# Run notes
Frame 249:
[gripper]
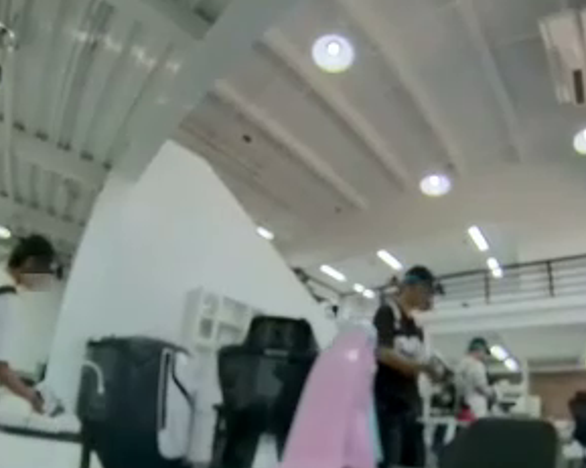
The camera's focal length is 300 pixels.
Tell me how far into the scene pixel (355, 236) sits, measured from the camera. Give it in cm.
Around 841 centimetres
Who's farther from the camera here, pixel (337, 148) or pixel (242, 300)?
Pixel (337, 148)
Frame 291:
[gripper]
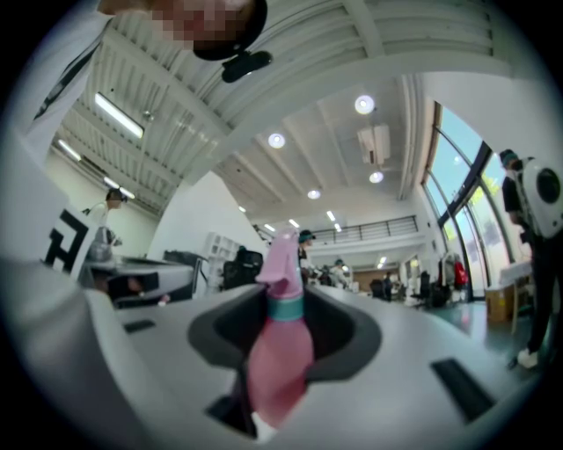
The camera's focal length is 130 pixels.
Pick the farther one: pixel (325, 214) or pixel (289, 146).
Pixel (325, 214)
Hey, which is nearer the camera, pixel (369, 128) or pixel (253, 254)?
Pixel (253, 254)
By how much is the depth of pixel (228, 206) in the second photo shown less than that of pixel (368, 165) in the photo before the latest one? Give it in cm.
344 centimetres
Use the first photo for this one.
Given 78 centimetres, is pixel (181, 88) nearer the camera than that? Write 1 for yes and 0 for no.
0
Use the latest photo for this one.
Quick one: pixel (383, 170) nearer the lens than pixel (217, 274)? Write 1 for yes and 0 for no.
0
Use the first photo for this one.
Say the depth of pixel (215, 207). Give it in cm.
Around 436 centimetres
